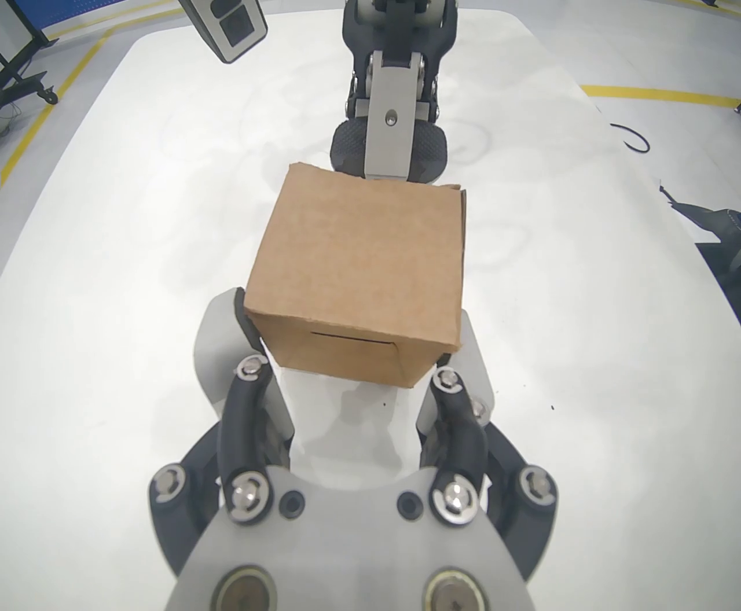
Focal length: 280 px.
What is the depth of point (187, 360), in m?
0.176
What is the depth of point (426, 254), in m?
0.104
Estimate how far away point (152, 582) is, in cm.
12.6
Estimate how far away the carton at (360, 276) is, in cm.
10.2
